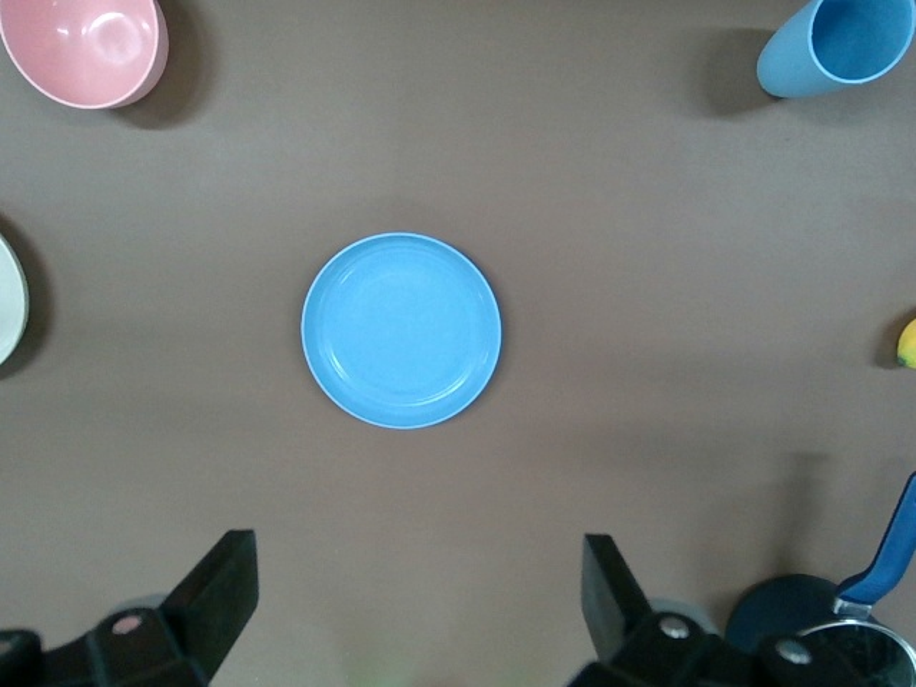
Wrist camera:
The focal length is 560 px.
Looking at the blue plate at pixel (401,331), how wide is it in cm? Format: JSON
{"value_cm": 20.1}
